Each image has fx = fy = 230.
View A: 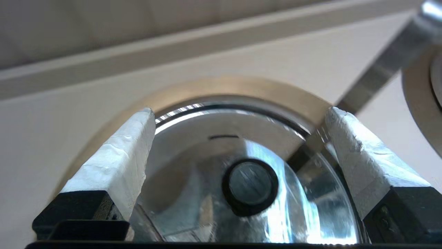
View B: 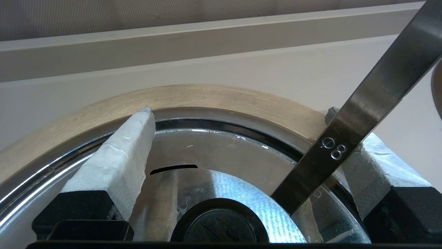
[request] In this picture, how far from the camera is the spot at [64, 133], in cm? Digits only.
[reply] 14.1
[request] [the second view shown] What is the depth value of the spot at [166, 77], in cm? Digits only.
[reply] 20.6
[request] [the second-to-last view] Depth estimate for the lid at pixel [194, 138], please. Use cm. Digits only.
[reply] 21.9
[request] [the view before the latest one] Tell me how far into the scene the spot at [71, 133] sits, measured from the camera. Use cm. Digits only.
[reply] 23.4
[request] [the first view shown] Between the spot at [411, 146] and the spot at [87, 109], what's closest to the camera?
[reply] spot at [411, 146]
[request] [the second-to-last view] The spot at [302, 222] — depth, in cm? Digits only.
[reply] 17.2
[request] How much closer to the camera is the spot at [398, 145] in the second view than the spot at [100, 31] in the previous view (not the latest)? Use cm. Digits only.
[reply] 9.6
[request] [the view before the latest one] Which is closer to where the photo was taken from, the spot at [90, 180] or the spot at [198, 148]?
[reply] spot at [90, 180]
